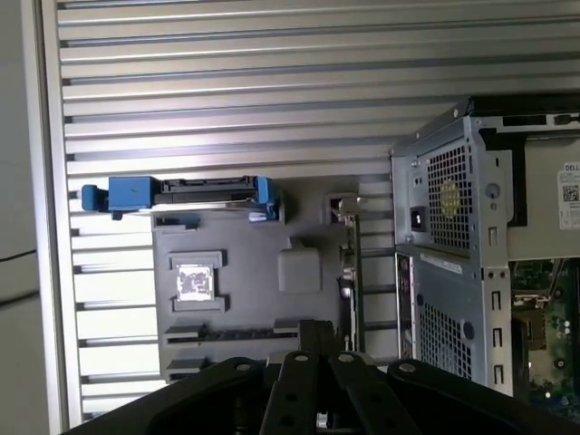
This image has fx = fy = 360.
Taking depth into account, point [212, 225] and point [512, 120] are 273 millimetres apart.
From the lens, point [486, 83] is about 375 millimetres away.
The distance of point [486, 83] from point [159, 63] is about 347 millimetres.
